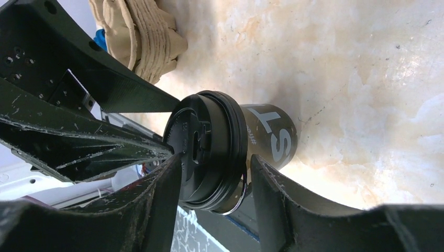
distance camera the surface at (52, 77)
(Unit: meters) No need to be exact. Estimated at 0.16 meters.
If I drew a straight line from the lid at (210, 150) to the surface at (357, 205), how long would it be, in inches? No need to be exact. Roughly 5 inches in a straight line.
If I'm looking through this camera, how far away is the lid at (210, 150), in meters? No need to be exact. The lid at (210, 150) sits about 0.14 meters away.
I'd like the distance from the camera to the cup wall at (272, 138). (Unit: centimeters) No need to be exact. About 18 centimeters from the camera.
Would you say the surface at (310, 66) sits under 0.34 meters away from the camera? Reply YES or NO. YES
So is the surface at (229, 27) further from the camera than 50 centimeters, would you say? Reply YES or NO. NO
